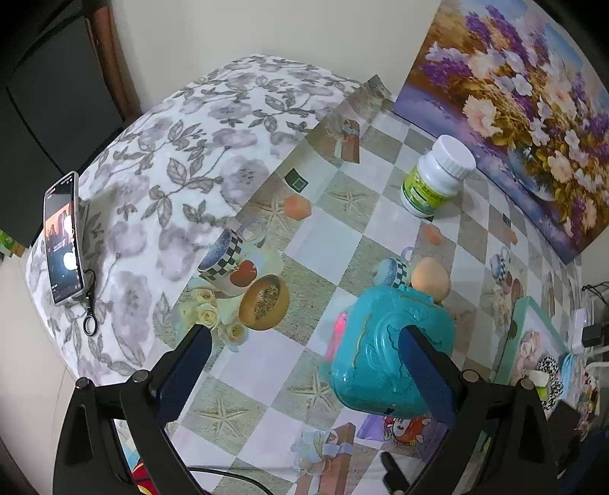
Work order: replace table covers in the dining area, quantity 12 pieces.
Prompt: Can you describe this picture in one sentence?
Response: A black gripper reaches over a table with patterned coverings that holds a teal case, an egg, a small brown bowl, a white bottle and a phone, with a flower painting behind them.

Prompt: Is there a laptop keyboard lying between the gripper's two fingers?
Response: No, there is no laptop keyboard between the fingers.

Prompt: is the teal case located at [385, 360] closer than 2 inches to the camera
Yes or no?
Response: no

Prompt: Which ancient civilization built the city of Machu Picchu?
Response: The Inca

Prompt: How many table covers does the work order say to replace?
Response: The work order says to replace 12 pieces.

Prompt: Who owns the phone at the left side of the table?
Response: The photo can't tell me who owns the phone.

